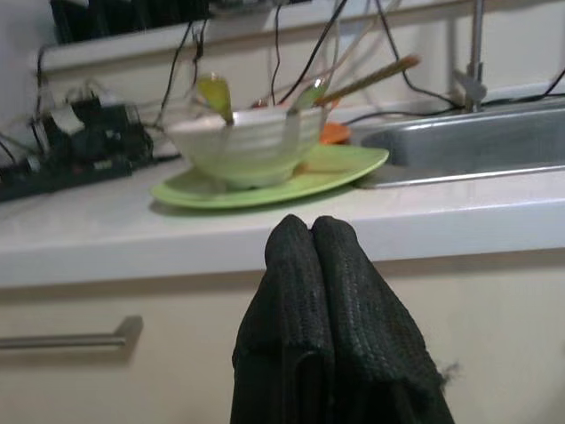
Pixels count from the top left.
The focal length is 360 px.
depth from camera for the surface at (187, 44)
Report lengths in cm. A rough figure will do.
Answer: 72 cm
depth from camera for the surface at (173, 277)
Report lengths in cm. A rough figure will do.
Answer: 30 cm
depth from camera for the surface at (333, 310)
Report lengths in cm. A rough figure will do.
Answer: 6 cm
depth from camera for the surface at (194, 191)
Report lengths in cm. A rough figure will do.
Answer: 34 cm
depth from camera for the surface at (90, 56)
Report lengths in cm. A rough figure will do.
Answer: 77 cm
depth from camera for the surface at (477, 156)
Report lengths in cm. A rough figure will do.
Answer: 66 cm
